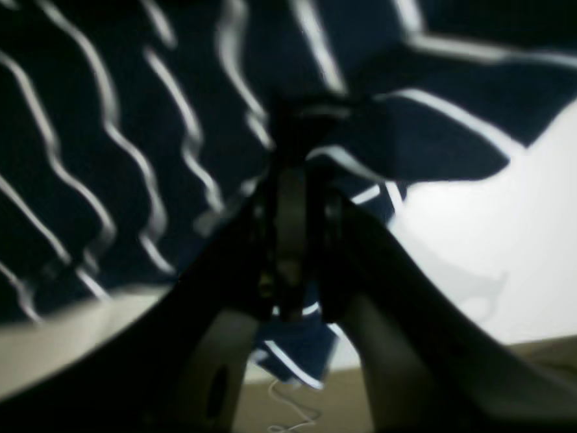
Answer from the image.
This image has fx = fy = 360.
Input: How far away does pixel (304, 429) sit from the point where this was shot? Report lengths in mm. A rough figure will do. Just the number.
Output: 1278
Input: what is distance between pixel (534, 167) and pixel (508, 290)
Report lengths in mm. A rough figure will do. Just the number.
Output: 62
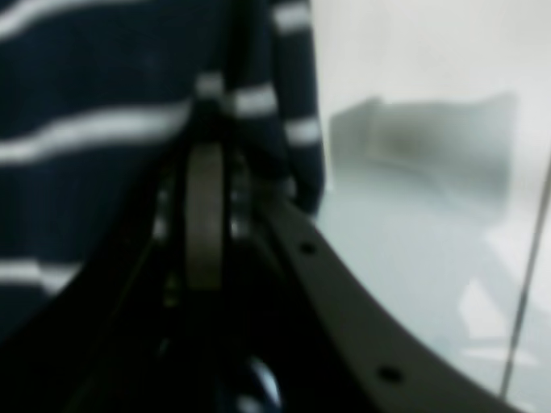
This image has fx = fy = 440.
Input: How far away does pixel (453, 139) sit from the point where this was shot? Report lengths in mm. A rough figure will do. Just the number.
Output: 110
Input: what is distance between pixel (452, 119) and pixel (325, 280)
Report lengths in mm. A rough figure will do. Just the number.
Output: 57
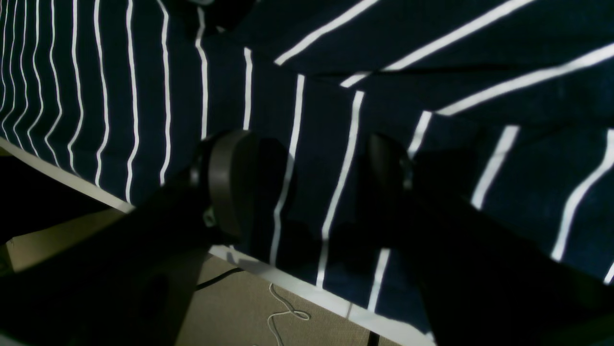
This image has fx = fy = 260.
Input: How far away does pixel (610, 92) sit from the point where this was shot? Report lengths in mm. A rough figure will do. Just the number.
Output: 74
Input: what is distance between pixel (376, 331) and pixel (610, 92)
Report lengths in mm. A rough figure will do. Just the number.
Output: 135
